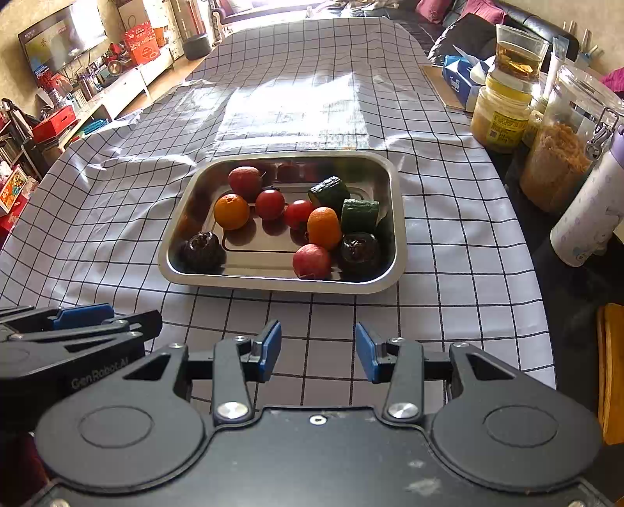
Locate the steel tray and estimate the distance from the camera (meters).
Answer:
(384, 177), 0.321 meters

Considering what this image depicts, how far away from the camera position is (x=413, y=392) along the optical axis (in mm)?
61

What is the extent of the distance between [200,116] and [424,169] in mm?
437

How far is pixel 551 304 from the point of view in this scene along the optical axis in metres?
0.243

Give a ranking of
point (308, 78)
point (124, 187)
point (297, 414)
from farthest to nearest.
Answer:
point (308, 78) → point (124, 187) → point (297, 414)

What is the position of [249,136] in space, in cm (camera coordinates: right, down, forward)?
(-10.7, -18.3, 41.1)

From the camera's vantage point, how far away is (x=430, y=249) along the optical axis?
0.295 metres

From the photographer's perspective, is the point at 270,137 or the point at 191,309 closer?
the point at 191,309

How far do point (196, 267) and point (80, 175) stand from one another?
391 millimetres

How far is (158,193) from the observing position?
388mm

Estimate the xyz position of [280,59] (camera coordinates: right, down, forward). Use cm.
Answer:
(-10.2, -50.6, 62.4)

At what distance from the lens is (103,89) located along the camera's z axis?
210.3 centimetres

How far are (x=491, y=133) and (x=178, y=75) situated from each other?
12.089ft

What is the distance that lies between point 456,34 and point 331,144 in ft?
2.254

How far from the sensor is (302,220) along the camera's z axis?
0.301 m

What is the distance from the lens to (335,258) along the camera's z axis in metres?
0.295

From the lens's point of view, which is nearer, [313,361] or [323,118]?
[313,361]

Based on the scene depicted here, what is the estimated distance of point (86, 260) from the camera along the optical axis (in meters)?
0.335
